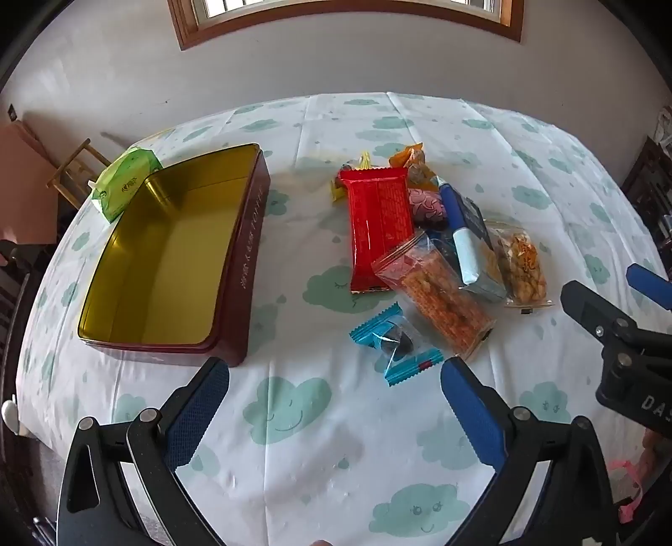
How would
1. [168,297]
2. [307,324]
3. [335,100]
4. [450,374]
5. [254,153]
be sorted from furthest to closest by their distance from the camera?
[335,100] → [254,153] → [168,297] → [307,324] → [450,374]

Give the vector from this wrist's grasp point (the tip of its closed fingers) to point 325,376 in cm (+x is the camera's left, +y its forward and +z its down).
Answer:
(0.7, 4.4, 3.0)

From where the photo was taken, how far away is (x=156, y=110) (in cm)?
88.8

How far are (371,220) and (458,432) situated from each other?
0.580 feet

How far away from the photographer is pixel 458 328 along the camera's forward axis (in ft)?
0.545

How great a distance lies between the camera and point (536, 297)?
0.175m

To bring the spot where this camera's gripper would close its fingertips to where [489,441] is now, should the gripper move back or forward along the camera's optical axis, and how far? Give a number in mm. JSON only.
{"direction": "back", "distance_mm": 70}

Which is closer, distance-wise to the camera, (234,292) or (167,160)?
(234,292)

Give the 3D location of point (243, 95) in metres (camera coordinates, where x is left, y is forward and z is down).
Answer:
(0.425, 0.915, -0.885)

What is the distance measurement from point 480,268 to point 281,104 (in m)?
0.503

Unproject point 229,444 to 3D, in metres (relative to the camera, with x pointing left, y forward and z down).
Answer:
(0.076, 0.151, 0.115)

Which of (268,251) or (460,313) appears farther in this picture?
(268,251)

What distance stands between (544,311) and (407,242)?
149 millimetres

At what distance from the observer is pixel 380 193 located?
20.8 cm

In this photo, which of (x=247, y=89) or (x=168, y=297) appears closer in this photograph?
(x=168, y=297)

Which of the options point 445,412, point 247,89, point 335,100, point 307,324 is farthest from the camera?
point 247,89

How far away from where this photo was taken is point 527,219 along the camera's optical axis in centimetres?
23.6

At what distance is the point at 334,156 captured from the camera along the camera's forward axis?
308mm

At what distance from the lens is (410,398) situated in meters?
0.161

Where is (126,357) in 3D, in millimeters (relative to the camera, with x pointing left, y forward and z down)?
(196, 177, 68)

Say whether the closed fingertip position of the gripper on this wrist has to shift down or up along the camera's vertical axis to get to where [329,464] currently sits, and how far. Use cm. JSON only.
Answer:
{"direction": "down", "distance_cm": 8.4}

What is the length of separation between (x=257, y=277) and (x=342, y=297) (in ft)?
0.252

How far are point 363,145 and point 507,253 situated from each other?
0.236 metres

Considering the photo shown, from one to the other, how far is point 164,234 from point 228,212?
9.0cm

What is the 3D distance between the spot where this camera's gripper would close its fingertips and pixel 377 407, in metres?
0.064

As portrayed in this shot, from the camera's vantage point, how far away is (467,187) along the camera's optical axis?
0.867ft

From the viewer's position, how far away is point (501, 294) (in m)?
0.179
